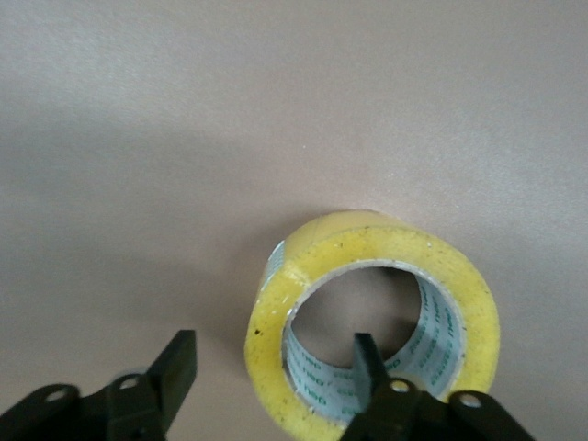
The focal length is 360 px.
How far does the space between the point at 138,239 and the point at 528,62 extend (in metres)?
0.221

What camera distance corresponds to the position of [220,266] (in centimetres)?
19.2

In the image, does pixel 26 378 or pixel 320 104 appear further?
pixel 26 378

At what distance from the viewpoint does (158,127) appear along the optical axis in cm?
18.0

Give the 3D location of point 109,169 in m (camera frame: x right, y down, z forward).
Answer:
(-0.097, -0.028, 0.183)

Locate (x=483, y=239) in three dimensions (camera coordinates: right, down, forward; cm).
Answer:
(10.1, 0.8, 19.2)

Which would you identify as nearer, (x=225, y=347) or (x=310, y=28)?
(x=310, y=28)

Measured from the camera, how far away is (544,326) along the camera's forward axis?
0.201 metres

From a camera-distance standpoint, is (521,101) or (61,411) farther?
(521,101)

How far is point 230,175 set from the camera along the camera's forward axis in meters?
0.185

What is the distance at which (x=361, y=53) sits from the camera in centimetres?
17.6

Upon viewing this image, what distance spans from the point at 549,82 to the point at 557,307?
0.122m

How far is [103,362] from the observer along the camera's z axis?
0.658 ft

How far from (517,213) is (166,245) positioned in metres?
0.189

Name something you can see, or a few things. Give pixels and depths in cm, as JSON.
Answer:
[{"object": "tape", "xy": [368, 246], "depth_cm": 13.9}]

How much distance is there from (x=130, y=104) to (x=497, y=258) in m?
0.210

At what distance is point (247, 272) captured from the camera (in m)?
0.193

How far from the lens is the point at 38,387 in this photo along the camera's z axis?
0.664 ft
